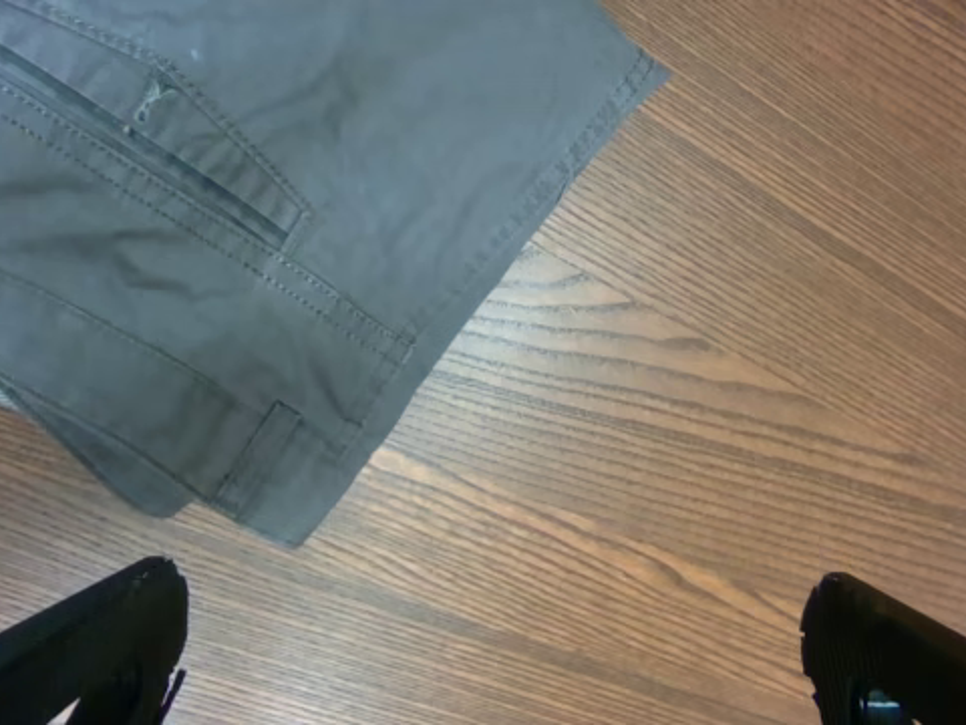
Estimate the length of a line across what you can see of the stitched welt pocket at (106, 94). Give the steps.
Actual size ≈ 3.4 cm
Edges: (81, 134), (135, 50)
Size in pixels = √((135 − 81)² + (134 − 50)²) = 100 px
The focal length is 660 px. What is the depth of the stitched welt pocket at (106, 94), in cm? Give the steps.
Depth = focal length × actual size / size in pixels = 660 × 3.4 / 100 = 22.4 cm
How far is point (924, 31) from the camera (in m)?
0.39
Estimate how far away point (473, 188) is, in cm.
24.9
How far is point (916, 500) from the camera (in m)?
0.43
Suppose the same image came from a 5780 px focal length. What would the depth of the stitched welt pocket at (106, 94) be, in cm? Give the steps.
Depth = focal length × actual size / size in pixels = 5780 × 3.4 / 100 = 196.5 cm
